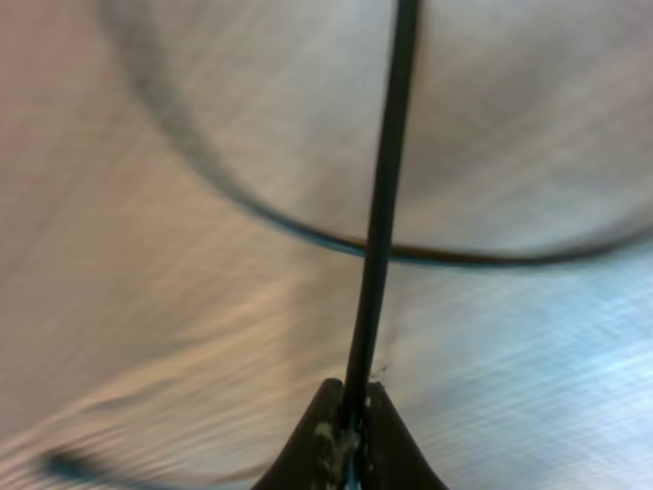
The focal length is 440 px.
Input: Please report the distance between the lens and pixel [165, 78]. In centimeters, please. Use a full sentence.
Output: Looking through the camera, pixel [165, 78] is about 15.7 centimeters away.
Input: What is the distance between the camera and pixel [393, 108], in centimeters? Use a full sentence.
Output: From where the picture was taken, pixel [393, 108] is about 14.0 centimeters away.
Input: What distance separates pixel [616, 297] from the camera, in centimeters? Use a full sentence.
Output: The z-distance from the camera to pixel [616, 297] is 14.3 centimeters.
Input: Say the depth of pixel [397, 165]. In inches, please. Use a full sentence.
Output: Pixel [397, 165] is at a depth of 5.8 inches.
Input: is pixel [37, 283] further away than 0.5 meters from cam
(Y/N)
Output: N
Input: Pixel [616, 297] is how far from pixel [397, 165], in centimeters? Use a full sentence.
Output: Going straight from pixel [397, 165] to pixel [616, 297] covers 8.7 centimeters.
